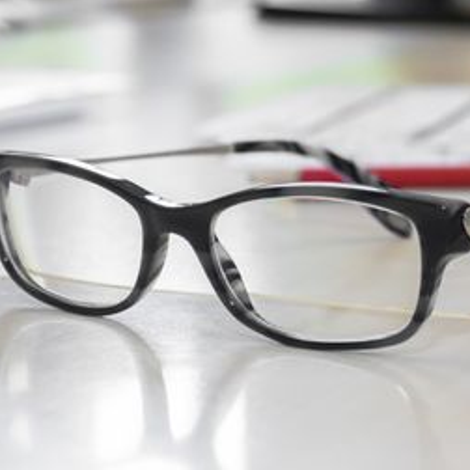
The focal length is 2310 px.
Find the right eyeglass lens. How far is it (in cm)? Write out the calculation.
Position in the image: (321, 265)
Edges: (215, 237), (418, 293)
Size in pixels = √((418 - 215)² + (293 - 237)²) = 211 px
Physical size ≈ 5.6 cm
Depth = focal length · physical size / size in pixels = 2310 · 5.6 / 211 = 61.3 cm
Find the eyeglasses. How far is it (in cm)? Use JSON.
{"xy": [252, 243], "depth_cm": 63.7}
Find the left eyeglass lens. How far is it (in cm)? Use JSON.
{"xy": [69, 235], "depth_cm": 63.6}
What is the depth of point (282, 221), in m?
0.67
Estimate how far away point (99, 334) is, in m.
0.56
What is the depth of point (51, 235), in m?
0.63
